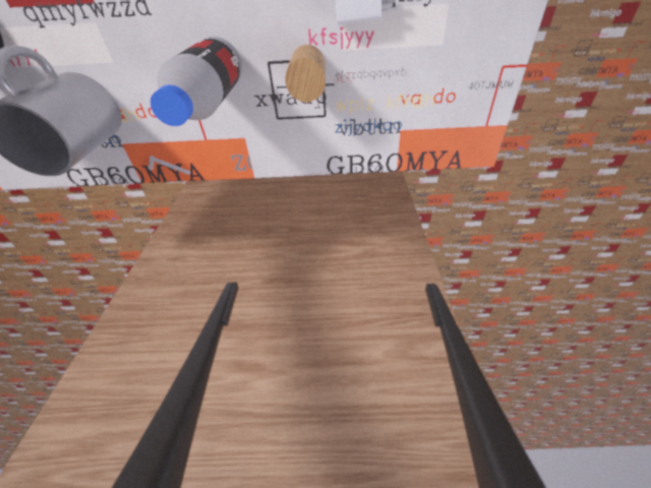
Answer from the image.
> Check whether the distance from the camera to the hex key at (165, 164) exceeds 60 centimetres.
No
> Distance of point (600, 232) from the lens? Use centimetres. A rough figure will do.
148
> From this vantage point, how far off is the bottle at (195, 81)? Use centimetres. A rough figure will do.
28
> Could you estimate how far the mug at (57, 105) is from the camera? Use centimetres. A rough figure will do.
34
